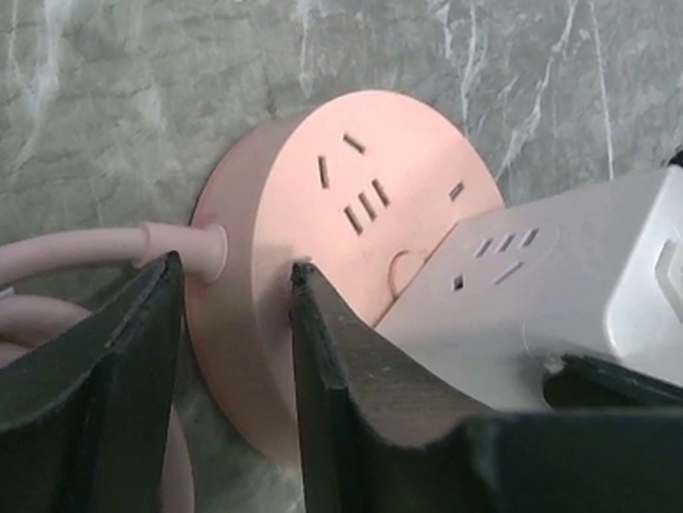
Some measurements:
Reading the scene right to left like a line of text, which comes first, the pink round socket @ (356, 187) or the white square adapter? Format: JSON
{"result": "the white square adapter"}
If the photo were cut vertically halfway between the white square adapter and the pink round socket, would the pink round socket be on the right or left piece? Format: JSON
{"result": "left"}
